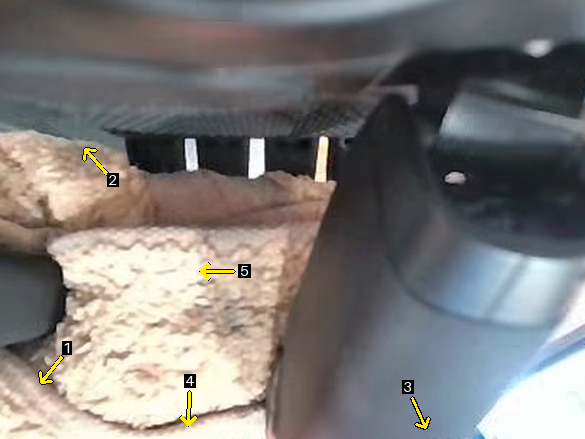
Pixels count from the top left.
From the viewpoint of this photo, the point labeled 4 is 10.1 centimetres away.
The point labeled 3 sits 7.0 centimetres from the camera.
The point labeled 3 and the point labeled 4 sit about 5.8 centimetres from each other.
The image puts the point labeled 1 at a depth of 9.1 centimetres.
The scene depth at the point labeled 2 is 10.8 centimetres.
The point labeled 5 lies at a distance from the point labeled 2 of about 4.5 centimetres.
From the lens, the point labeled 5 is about 9.5 centimetres away.
